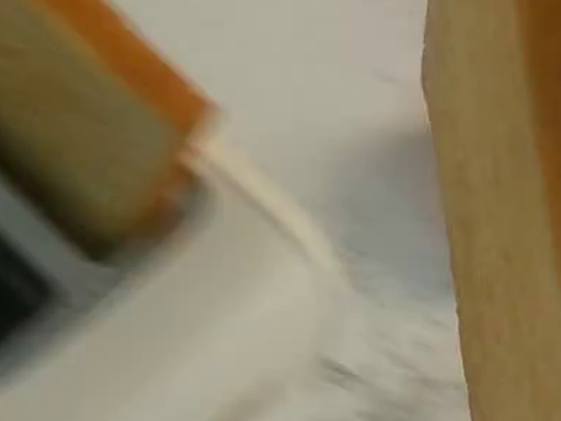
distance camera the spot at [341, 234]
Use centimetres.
56.8 centimetres
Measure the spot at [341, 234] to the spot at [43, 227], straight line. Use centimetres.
21.3 centimetres
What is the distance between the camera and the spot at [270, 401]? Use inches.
14.8 inches
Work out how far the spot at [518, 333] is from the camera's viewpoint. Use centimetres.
14.7 centimetres
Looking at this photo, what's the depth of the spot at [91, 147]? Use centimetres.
37.4 centimetres
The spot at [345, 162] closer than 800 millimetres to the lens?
Yes
